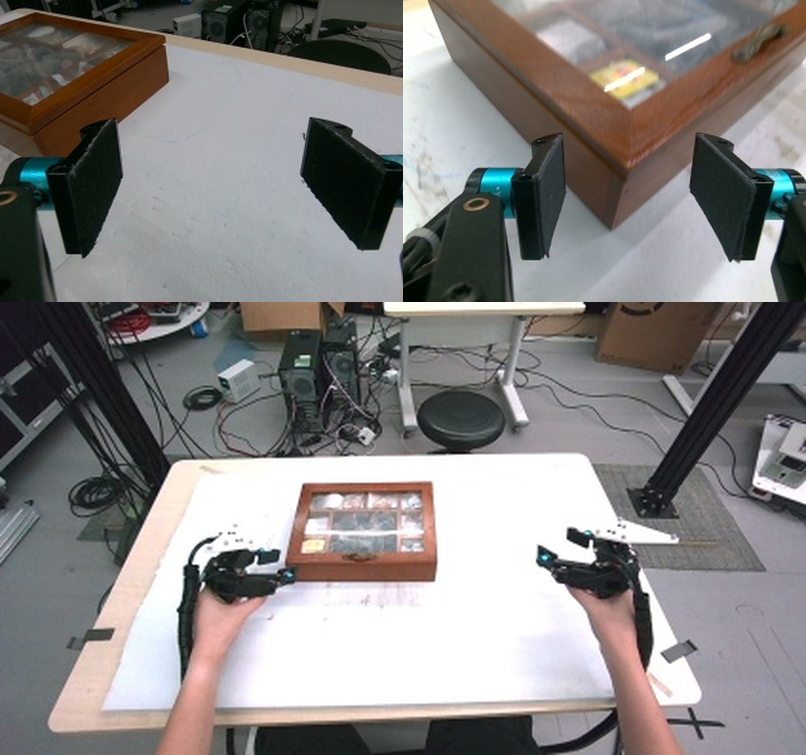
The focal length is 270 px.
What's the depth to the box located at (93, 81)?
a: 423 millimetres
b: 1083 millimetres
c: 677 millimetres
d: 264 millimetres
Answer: d
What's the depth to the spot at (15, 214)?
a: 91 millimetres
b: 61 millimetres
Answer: b
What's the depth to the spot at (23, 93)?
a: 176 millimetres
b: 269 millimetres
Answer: b
